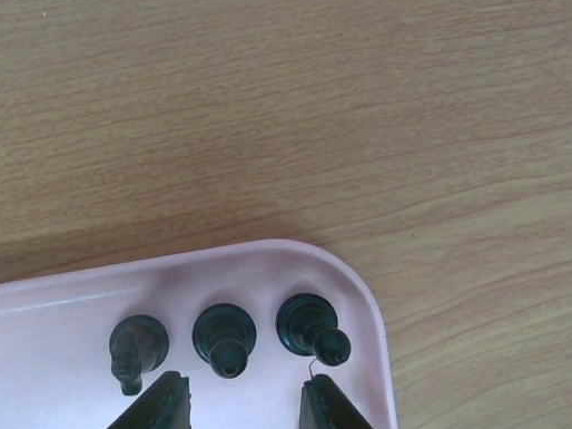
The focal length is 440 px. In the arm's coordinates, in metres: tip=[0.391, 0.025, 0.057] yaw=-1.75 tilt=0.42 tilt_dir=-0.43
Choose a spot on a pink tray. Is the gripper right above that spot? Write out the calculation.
Pink tray: at (26, 392)
Where the gripper would land: (244, 379)
Gap right in the picture ~ -0.065 m
Gap up in the picture ~ -0.014 m
Picture right, in the arm's axes = (cos(yaw), sin(yaw)) = (cos(-1.75), sin(-1.75)) = (-0.178, -0.984)
Picture up, in the arm's axes = (-sin(yaw), cos(yaw)) = (0.984, -0.178)
Move = gap right * picture right + gap up * picture up = -0.065 * (-0.178, -0.984) + (-0.014) * (0.984, -0.178) = (-0.002, 0.066) m
New position = tip + move = (0.391, 0.025) + (-0.002, 0.066) = (0.389, 0.091) m
Length of the move = sqrt((-0.002)**2 + 0.066**2) = 0.066 m
Lined up (within 0.02 m)? 0.066 >= 0.02, so no
